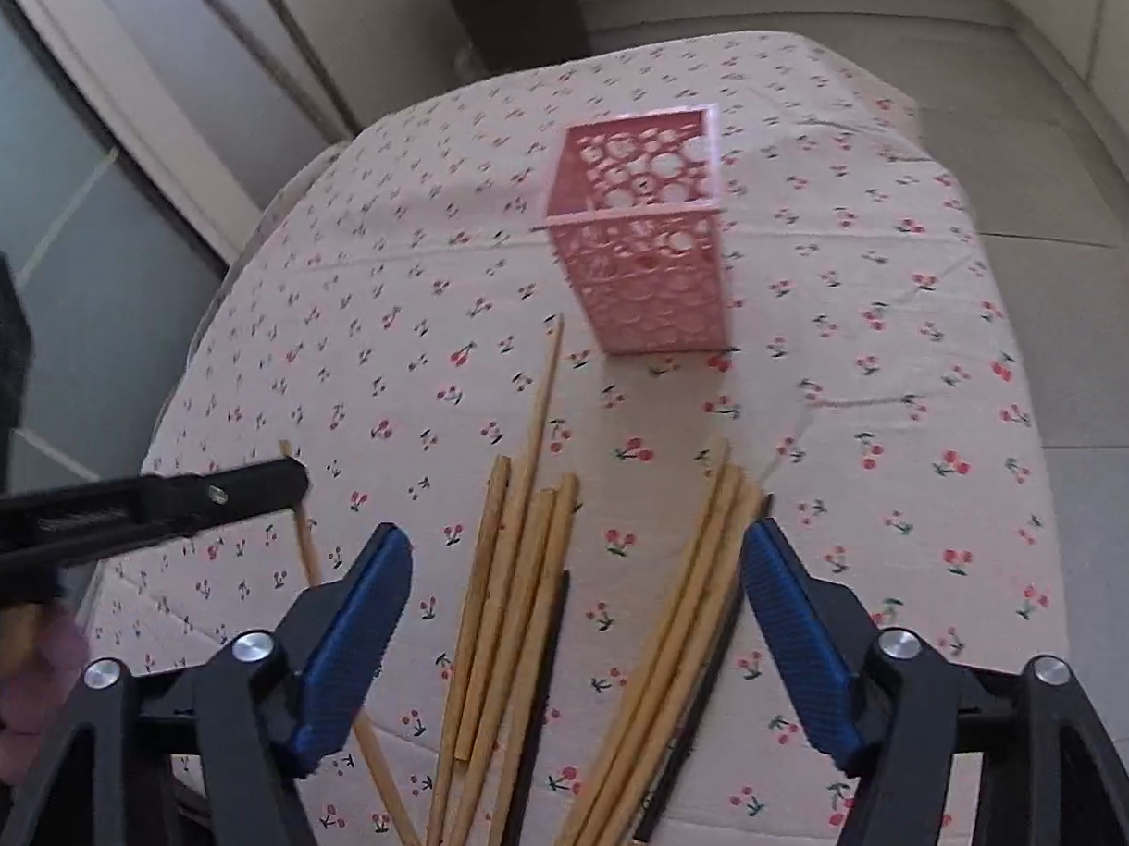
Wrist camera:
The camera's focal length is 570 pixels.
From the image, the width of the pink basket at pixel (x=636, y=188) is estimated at 6.8 centimeters.
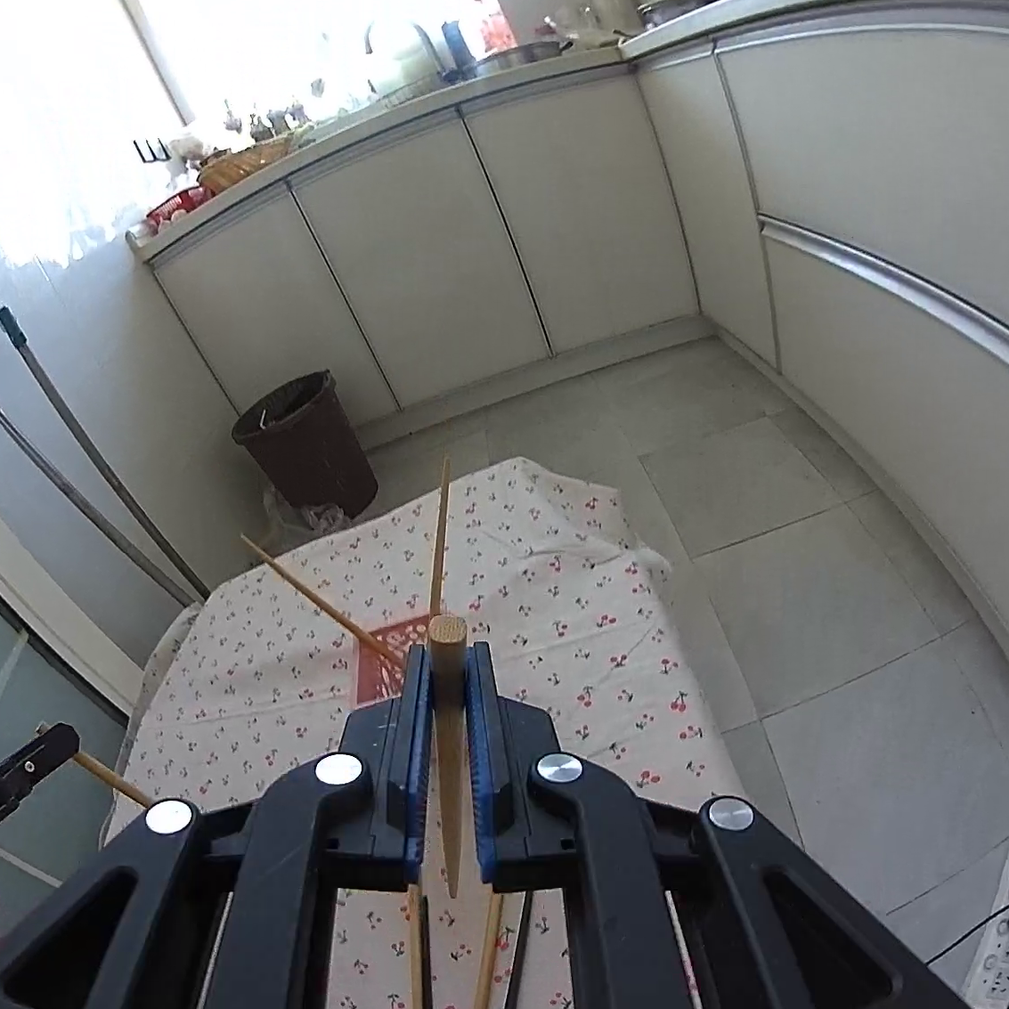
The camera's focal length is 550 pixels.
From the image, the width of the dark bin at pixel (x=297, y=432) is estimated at 21.5 centimeters.
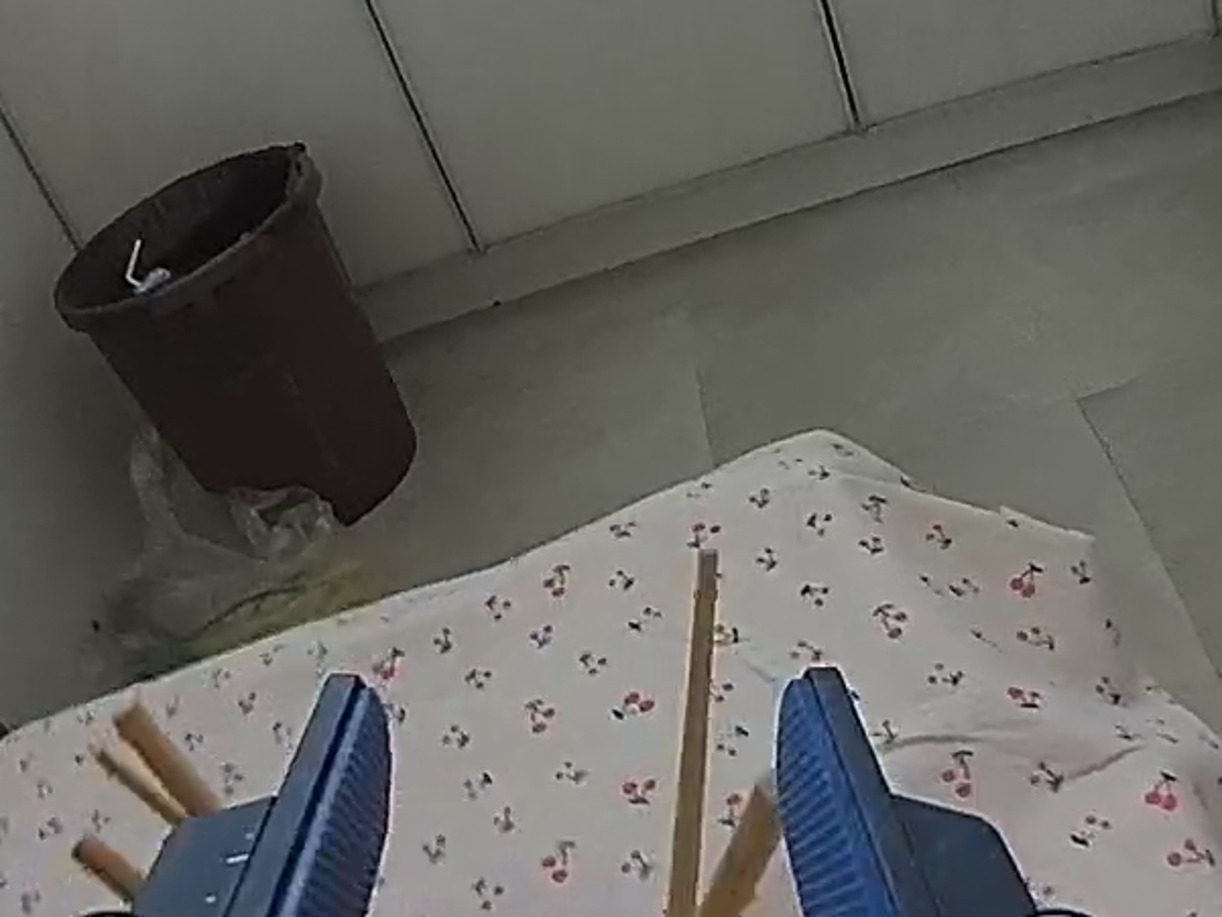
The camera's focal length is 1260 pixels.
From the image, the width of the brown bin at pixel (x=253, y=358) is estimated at 21.4 centimeters.
